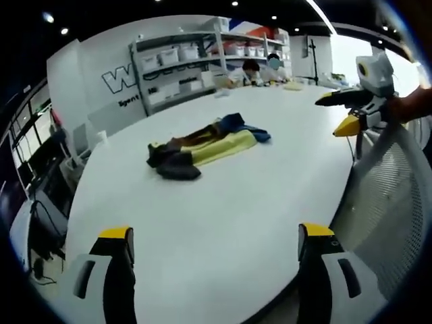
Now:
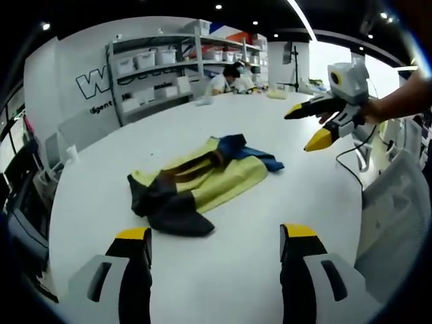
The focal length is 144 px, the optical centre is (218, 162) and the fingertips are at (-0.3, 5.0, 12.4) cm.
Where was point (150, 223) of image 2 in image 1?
[157, 172]
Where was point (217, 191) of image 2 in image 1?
[211, 152]
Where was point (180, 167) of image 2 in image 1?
[188, 137]
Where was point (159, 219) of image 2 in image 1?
[163, 167]
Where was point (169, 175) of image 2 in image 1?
[178, 141]
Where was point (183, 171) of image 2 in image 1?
[189, 139]
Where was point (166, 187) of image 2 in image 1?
[172, 147]
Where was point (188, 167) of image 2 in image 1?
[194, 137]
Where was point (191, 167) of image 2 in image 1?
[196, 137]
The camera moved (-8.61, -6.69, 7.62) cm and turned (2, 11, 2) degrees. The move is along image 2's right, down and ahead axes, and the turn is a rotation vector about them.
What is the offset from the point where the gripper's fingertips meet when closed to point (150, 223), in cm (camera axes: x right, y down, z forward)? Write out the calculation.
Match in image 1: (157, 172)
Lens distortion: too large to triangulate
Depth ≈ 20.6 cm
Right of the camera ≈ -11.6 cm
Down from the camera ≈ 10.4 cm
From the fingertips = (right, down, depth) - fingertips = (-11.6, 10.4, 20.6) - (-0.3, 5.0, 12.4) = (-11.3, 5.4, 8.2) cm
Would the fingertips close on that exact spot? no
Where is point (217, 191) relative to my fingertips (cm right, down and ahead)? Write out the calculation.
Match in image 1: (211, 152)
Lens distortion: small
Without the rotation = (211, 152) rotated by (-2, -11, -2) degrees = (182, 158)
Disparity in x = 182 - 217 = -35 px
Pixels from centre = 182 - 218 = -36 px
Depth = (focal length * move right - pixels from centre * move ahead) / disparity = (144 * (-8.61) - (-36) * 7.62) / (-35) = (-1239.84 - (-274.32)) / (-35) = -965.52 / (-35) = 27.6 cm
Right of the camera = (x - centre x) * depth / focal length = (217 - 218) * 27.6 / 144 = -0.2 cm
Down from the camera = (y - centre y) * depth / focal length = (191 - 162) * 27.6 / 144 = 5.6 cm
From the fingertips = (right, down, depth) - fingertips = (-0.2, 5.6, 27.6) - (-0.3, 5.0, 12.4) = (0.1, 0.6, 15.2) cm
Would the fingertips close on that exact spot? no
